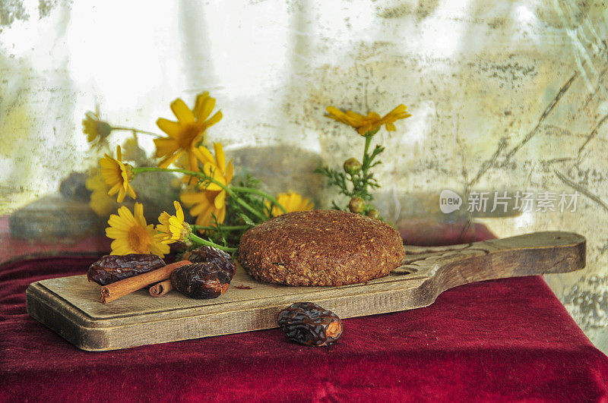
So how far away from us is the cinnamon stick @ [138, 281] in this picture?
around 51.6 cm
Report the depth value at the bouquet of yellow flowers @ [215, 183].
around 60.3 cm
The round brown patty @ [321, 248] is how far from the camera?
around 53.3 cm
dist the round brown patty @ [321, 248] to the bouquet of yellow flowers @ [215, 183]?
around 10.9 cm
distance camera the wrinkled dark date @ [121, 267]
around 52.3 cm
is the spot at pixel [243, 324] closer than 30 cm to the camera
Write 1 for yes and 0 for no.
0
